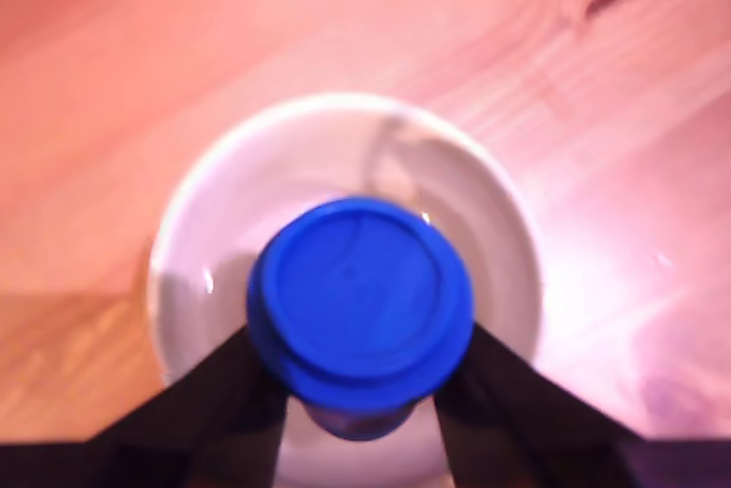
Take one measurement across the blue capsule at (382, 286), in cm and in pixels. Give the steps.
Actual size ≈ 3.1 cm
Opposite edges: (282, 383), (439, 232)
Size in the image = √((439 - 282)² + (383 - 232)²) = 218 px
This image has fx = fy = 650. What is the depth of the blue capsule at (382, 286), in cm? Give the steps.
Distance from the camera = focal length · actual size / size in the image = 650 · 3.1 / 218 = 9.2 cm
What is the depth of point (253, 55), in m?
0.224
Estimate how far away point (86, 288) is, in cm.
20.8
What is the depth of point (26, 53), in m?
0.225
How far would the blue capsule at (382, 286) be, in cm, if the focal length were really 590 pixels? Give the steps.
Distance from the camera = focal length · actual size / size in the image = 590 · 3.1 / 218 = 8.4 cm
